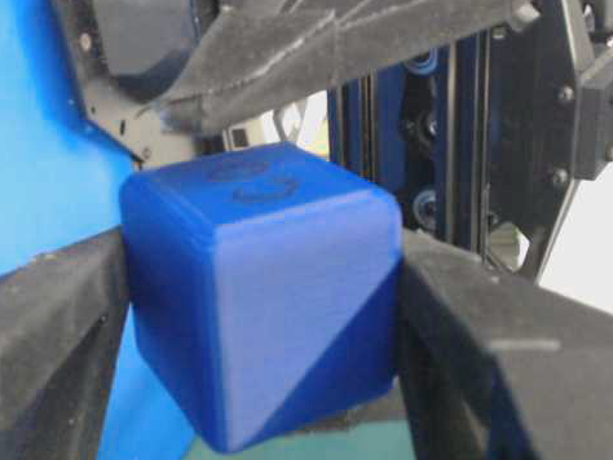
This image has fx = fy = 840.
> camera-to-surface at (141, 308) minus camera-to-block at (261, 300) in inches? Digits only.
0.9
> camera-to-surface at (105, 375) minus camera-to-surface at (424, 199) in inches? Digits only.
-2.4
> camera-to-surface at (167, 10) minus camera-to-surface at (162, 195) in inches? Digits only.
15.6
